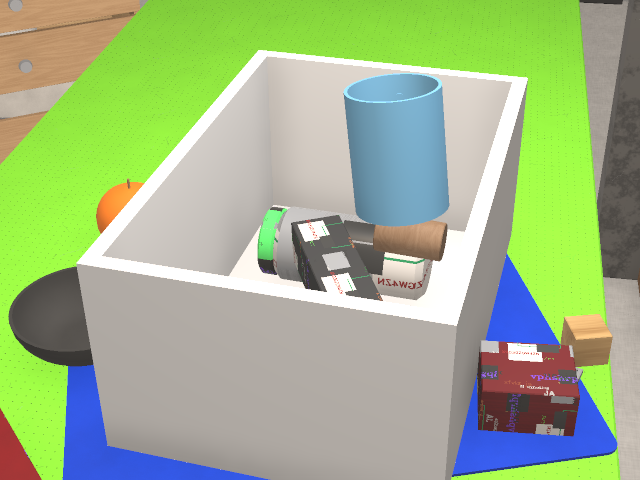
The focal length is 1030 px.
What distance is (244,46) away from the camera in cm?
145.2

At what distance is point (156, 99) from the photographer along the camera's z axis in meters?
1.31

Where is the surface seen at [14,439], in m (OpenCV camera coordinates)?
(-0.222, 0.145, 0.747)

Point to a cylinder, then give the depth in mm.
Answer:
[412,240], 866 mm

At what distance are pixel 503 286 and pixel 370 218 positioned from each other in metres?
0.17

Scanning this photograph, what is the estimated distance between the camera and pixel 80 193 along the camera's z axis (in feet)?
3.66

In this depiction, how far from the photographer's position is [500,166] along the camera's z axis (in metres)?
0.80

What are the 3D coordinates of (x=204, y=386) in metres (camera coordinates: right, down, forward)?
(-0.082, 0.103, 0.726)

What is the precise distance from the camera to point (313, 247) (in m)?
0.85

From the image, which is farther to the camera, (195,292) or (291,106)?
(291,106)

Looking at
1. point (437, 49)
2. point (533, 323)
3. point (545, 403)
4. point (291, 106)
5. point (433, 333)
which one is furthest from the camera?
point (437, 49)

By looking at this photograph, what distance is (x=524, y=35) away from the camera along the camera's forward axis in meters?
1.47

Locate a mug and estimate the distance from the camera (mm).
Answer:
[397,148], 825 mm

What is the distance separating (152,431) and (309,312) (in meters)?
0.18

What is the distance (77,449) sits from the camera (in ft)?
2.58

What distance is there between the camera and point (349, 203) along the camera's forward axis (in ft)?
3.45

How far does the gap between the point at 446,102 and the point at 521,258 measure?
0.17 metres

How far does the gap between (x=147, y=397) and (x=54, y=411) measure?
12.0 centimetres

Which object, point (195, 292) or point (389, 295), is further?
point (389, 295)
